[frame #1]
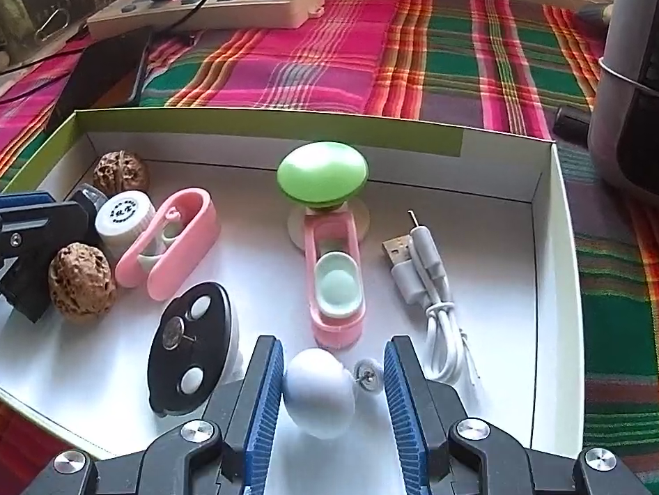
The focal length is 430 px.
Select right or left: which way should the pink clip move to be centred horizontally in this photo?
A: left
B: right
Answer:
B
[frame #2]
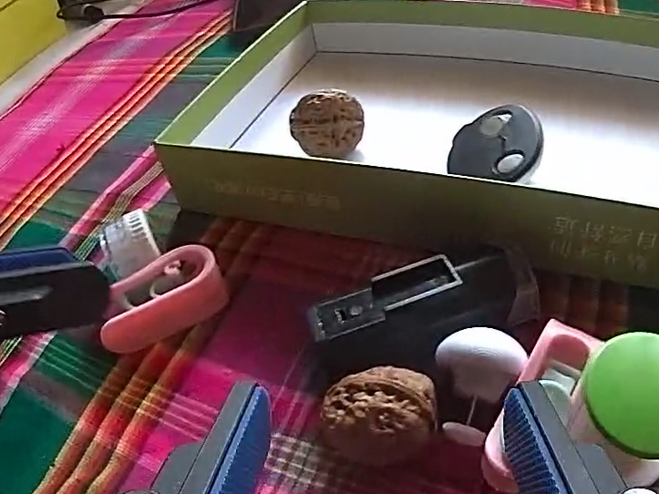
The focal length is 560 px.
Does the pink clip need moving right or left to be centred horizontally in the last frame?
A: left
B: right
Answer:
B
